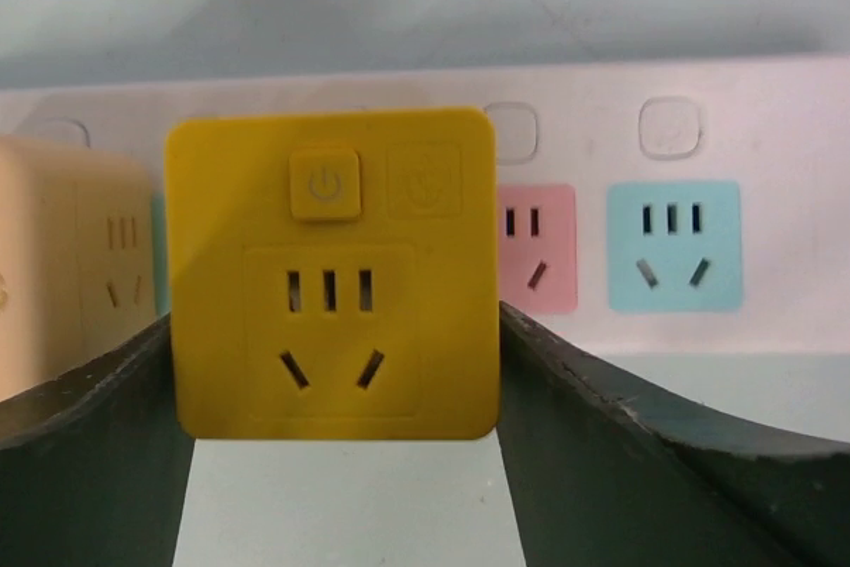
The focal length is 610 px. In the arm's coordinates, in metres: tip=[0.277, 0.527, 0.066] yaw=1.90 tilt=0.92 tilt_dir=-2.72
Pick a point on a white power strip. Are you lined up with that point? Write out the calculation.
White power strip: pixel (783, 127)
Spot straight below the gripper: (343, 313)
Gap right in the image ≈ 0.111 m
Gap up in the image ≈ 0.048 m
Image right, in the arm's axes = (cos(yaw), sin(yaw)) = (cos(1.90), sin(1.90)) = (-0.323, 0.946)
Image up, in the arm's axes = (-sin(yaw), cos(yaw)) = (-0.946, -0.323)
Move = gap right × image right + gap up × image up = 0.111 × (-0.323, 0.946) + 0.048 × (-0.946, -0.323) = (-0.081, 0.090) m
Target = tip + move = (0.277, 0.527) + (-0.081, 0.090) = (0.196, 0.617) m
Distance to move = √((-0.081)² + 0.090²) = 0.121 m
Lined up (within 0.02 m)? 0.121 ≥ 0.02, so no
